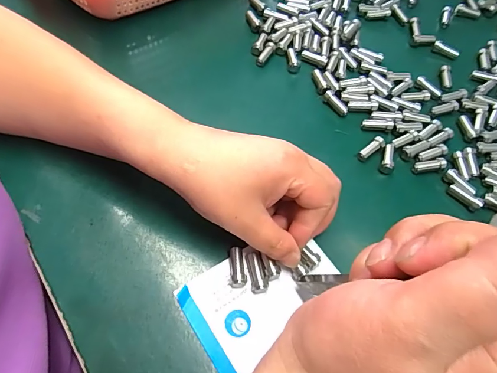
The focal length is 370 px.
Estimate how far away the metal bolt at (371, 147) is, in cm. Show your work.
Edge pixels: (358, 158), (383, 138)
Actual size ≈ 2.8 cm
Apparent size = √((383 - 358)² + (158 - 138)²) = 32 px
Depth = focal length × actual size / apparent size = 370 × 2.8 / 32 = 32.4 cm
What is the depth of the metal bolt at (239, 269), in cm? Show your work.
Edge pixels: (237, 246), (238, 287)
Actual size ≈ 2.8 cm
Apparent size = √((238 - 237)² + (287 - 246)²) = 41 px
Depth = focal length × actual size / apparent size = 370 × 2.8 / 41 = 25.3 cm
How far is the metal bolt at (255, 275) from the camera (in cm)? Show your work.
Edge pixels: (253, 251), (260, 293)
Actual size ≈ 2.9 cm
Apparent size = √((260 - 253)² + (293 - 251)²) = 43 px
Depth = focal length × actual size / apparent size = 370 × 2.9 / 43 = 25.0 cm
